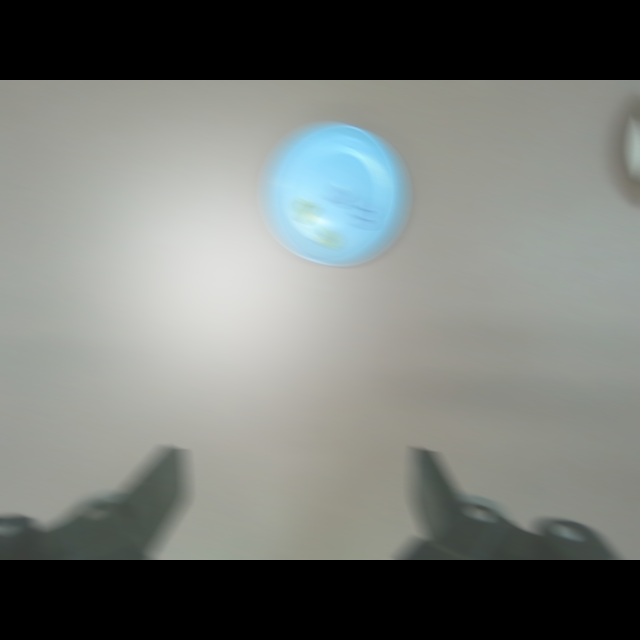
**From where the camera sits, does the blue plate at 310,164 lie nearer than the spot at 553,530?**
No

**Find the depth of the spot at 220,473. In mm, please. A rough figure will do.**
659 mm

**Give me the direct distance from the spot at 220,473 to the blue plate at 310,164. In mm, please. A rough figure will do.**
524 mm

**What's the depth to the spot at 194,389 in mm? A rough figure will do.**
644 mm

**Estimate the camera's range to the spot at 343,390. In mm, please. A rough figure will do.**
623 mm

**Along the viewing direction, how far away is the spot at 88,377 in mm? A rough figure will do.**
657 mm

